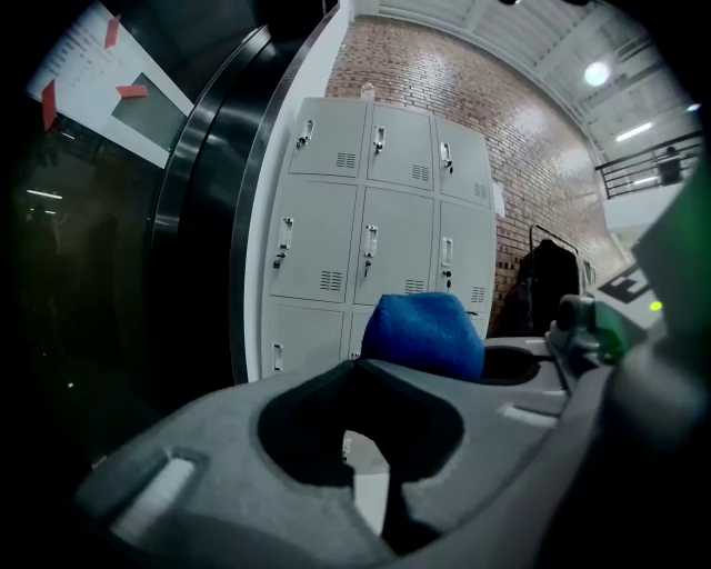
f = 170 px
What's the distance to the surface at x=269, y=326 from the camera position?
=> 56.0 centimetres
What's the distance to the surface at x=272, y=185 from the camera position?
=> 52.6 centimetres
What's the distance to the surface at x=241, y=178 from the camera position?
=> 35.7 centimetres
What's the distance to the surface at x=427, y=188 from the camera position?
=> 54.7 centimetres
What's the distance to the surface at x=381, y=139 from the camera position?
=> 53.7 centimetres
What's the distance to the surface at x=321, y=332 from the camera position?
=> 56.5 centimetres
